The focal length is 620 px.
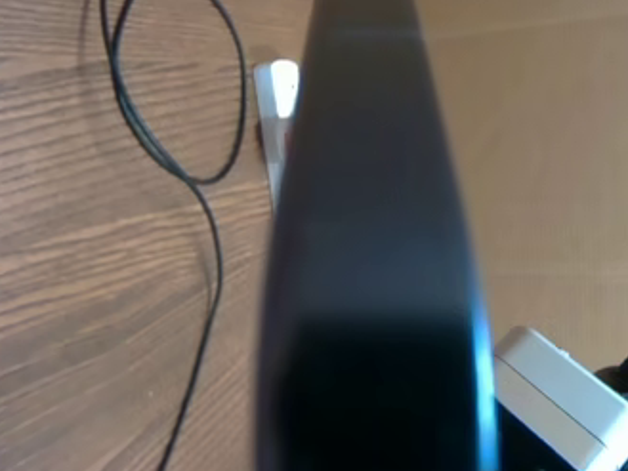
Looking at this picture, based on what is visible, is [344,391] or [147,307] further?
[147,307]

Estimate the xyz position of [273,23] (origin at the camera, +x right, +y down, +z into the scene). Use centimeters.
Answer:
(-4.3, -23.3, 67.8)

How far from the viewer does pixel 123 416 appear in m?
0.49

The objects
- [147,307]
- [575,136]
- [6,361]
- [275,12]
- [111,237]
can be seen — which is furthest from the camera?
[575,136]

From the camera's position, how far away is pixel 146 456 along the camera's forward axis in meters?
0.51

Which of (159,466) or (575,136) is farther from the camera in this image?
(575,136)

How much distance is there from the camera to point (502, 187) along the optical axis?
95.2cm

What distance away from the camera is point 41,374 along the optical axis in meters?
0.42

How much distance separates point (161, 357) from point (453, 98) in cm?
63.8

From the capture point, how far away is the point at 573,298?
94.1 centimetres

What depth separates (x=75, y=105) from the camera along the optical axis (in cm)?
44.9

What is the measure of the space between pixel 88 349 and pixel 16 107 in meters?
0.17

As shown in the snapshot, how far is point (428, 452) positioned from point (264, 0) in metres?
0.68

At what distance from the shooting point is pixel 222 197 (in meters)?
0.59

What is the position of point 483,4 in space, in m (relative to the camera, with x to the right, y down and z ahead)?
(0.259, -0.353, 0.910)

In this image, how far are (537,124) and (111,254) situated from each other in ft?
2.22

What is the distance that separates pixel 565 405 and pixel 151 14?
0.47 metres

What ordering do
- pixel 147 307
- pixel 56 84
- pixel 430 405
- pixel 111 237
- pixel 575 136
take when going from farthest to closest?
pixel 575 136
pixel 147 307
pixel 111 237
pixel 56 84
pixel 430 405

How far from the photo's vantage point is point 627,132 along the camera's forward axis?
0.86 m

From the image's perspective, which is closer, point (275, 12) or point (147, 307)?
point (147, 307)

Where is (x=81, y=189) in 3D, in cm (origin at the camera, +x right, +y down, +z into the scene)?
(-16.3, -3.3, 45.4)

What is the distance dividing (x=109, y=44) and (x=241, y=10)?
192 mm

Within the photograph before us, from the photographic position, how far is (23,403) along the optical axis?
41.4 centimetres
